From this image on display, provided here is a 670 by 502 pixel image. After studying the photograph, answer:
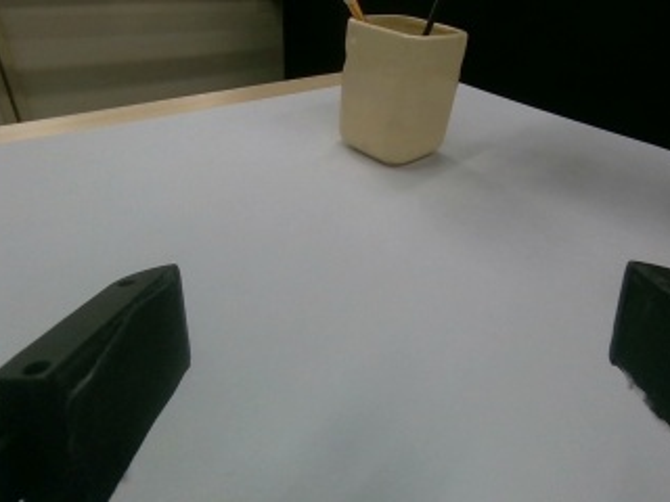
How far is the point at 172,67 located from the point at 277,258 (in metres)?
1.480

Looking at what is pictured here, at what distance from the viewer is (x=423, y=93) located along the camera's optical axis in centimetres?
37.0

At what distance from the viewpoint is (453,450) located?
0.616ft

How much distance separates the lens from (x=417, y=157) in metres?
0.417

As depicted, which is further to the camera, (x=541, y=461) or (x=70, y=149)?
(x=70, y=149)

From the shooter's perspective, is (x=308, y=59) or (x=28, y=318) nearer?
(x=28, y=318)

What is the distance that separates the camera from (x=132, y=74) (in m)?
1.452

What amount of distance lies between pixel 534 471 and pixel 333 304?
4.92 inches

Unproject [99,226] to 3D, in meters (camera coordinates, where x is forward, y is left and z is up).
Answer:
(0.293, 0.149, 0.015)

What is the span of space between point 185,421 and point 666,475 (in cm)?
20.4

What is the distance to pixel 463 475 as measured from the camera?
17.9cm

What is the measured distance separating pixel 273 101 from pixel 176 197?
23.3 cm

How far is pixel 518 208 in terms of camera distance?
1.198 ft

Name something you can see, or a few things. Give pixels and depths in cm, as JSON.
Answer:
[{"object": "cup", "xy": [398, 90], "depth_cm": 36.3}]

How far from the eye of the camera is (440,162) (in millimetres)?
425

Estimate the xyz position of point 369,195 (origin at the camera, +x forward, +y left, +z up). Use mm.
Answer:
(357, -27, 44)

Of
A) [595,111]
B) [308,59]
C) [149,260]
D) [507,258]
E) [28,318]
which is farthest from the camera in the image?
[308,59]

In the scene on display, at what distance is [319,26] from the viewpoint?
127.9 centimetres
